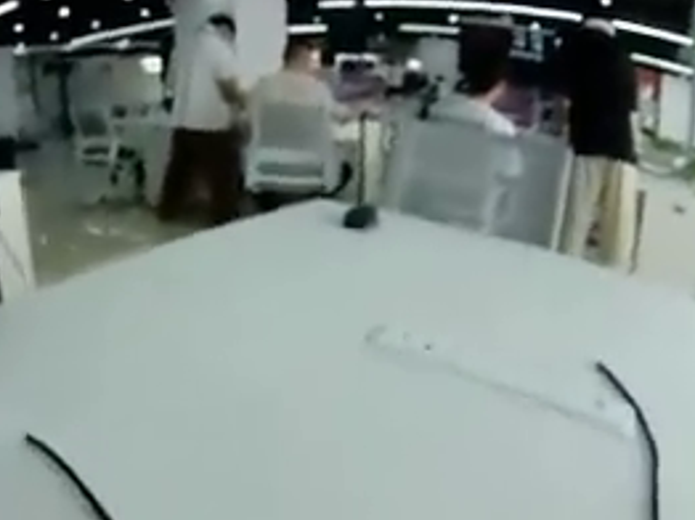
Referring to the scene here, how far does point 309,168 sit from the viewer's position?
3.234 metres

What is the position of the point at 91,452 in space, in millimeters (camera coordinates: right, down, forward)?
(-193, 146, 379)

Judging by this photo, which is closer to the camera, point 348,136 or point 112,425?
point 112,425

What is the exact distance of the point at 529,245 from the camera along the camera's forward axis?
110.5 cm

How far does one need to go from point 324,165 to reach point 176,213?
1179 mm

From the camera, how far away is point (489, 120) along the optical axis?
2.407m

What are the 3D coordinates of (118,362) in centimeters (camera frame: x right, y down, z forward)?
(-22.8, 10.0, 52.0)

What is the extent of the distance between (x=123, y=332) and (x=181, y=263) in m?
0.250

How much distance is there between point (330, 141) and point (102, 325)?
2742mm

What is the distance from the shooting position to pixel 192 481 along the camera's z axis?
362mm

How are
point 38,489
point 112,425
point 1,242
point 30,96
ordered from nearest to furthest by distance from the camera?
point 38,489 < point 112,425 < point 1,242 < point 30,96

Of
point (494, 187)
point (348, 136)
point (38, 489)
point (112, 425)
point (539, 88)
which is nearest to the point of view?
point (38, 489)

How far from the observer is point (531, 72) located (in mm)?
3151

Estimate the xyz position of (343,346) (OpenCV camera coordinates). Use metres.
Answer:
(-0.004, 0.091, 0.598)

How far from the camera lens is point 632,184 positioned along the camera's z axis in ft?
8.948

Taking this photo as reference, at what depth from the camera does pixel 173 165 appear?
3.660 m

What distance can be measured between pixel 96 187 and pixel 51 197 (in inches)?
18.65

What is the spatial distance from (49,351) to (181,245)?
0.419m

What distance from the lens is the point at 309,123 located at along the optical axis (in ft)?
10.411

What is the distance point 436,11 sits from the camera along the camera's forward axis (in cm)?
527.6

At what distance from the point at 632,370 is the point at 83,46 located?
18.025ft

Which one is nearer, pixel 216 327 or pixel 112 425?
pixel 112 425

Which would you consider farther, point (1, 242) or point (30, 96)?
point (30, 96)
